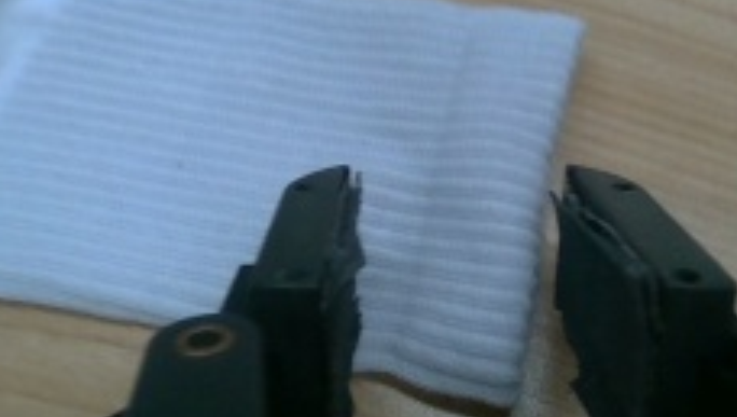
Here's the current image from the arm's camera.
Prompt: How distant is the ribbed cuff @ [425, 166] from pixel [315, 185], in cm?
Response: Approx. 3.7 centimeters

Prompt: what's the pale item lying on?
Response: it's lying on a light wood-grain surface.

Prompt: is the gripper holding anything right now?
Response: no, the jaws are open with nothing gripped between them.

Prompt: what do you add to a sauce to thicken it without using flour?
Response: cornstarch mixed with cold water

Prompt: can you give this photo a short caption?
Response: open black gripper over pale ribbed fabric

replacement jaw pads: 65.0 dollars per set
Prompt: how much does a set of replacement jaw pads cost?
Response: a set costs 65.0 dollars.

